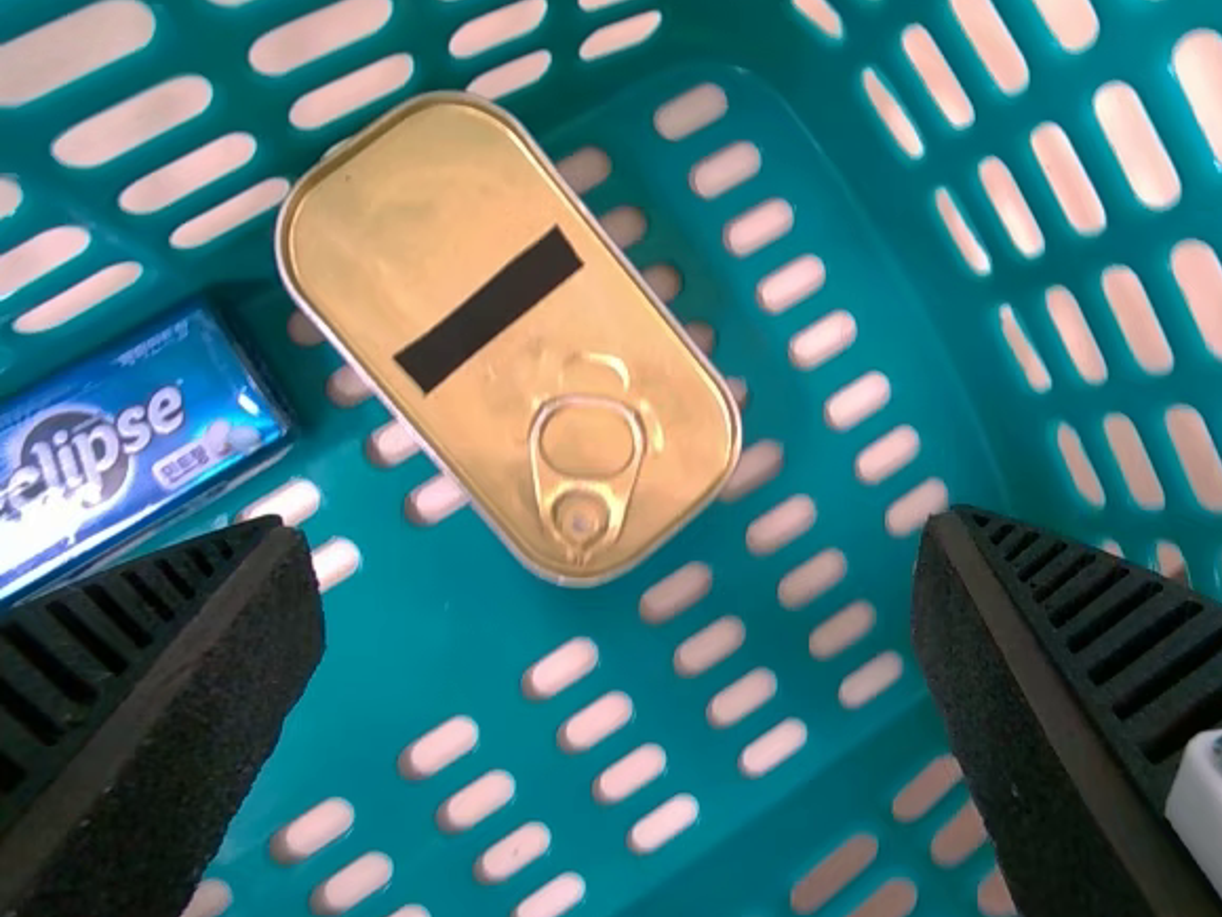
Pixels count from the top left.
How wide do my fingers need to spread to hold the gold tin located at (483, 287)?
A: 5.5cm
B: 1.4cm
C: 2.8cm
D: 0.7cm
A

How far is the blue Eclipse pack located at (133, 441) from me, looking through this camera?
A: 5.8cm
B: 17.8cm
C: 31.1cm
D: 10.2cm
B

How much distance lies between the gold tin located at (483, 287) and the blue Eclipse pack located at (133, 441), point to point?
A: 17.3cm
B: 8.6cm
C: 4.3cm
B

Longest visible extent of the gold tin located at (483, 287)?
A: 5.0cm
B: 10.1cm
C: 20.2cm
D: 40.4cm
B

